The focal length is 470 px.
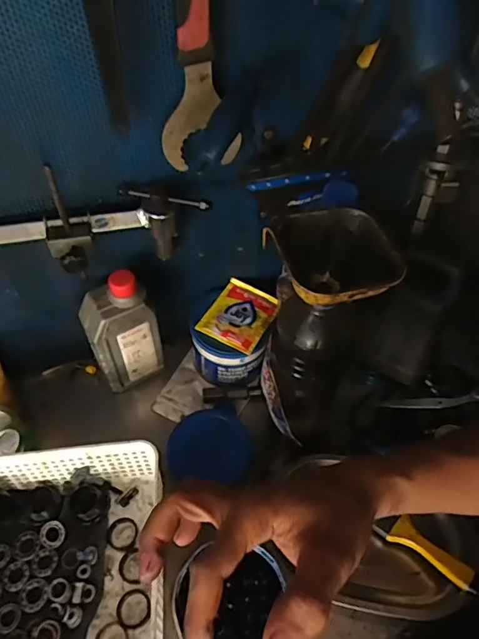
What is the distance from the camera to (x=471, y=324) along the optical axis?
58.3 centimetres

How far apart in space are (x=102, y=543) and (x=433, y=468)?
0.365 meters

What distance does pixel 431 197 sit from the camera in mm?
539

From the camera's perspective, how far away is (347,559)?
10.53 inches

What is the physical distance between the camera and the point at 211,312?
60.8cm

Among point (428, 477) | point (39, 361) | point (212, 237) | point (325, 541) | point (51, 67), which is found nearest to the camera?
point (325, 541)

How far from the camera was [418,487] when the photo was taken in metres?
0.327

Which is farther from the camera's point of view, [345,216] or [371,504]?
[345,216]

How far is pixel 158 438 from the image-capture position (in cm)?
61.7

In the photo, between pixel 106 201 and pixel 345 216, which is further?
pixel 106 201

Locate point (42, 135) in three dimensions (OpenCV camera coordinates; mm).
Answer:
(-183, -171, 435)

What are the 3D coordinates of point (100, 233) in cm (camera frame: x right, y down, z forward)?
(-14.4, -8.9, 48.8)

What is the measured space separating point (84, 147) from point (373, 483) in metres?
0.388

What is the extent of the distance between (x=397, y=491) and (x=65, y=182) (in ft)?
1.335

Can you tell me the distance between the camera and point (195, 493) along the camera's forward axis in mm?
318

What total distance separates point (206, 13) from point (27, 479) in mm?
502

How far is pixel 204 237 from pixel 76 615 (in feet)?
1.396

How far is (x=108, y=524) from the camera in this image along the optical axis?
53.5 centimetres

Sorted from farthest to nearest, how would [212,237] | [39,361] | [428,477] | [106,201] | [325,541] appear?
[39,361] > [212,237] > [106,201] > [428,477] > [325,541]

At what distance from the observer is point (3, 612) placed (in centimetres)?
47.7

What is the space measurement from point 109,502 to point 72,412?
0.474 feet

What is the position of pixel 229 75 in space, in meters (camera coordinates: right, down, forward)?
(-0.009, -0.215, 0.415)

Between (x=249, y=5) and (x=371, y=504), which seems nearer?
(x=371, y=504)
